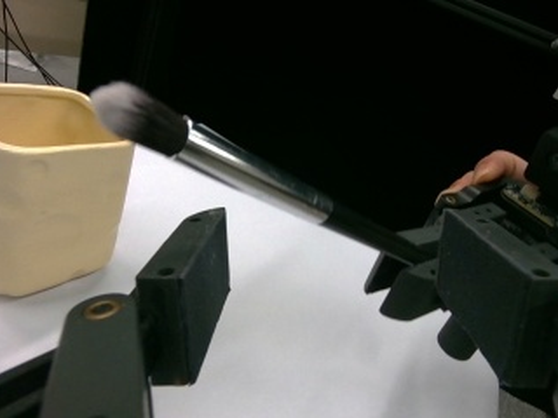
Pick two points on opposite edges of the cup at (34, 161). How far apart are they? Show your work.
Actual size ≈ 13.1 cm
Edge pixels: (34, 86), (34, 291)
Apparent size = 291 − 86 = 205 px
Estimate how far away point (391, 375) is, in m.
0.305
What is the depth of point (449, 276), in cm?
10.1
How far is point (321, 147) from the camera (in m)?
1.089
